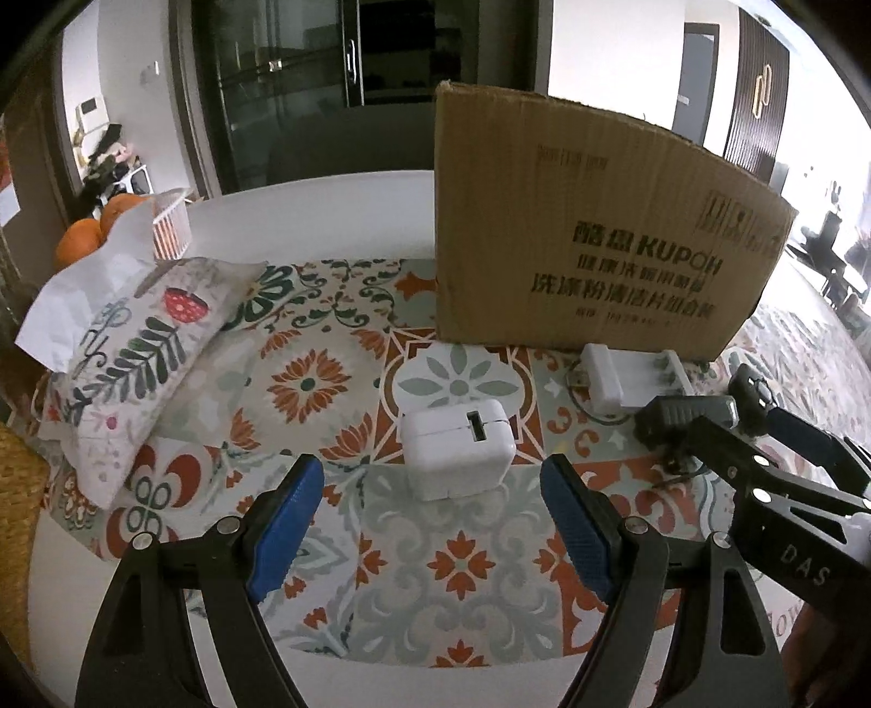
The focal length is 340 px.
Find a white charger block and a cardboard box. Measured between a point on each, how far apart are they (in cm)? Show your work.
White charger block: pixel (458, 451), depth ≈ 12.2 cm
Cardboard box: pixel (582, 225), depth ≈ 13.9 cm
Offset in the image plane ≈ 11.8 cm
Depth offset = 13.9 - 12.2 = 1.7 cm
Straight-line distance = √(offset in the image plane² + depth offset²) = √(11.8² + 1.7²) = 11.9 cm
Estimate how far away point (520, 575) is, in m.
0.127
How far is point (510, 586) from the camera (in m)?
0.124
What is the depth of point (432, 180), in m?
0.443
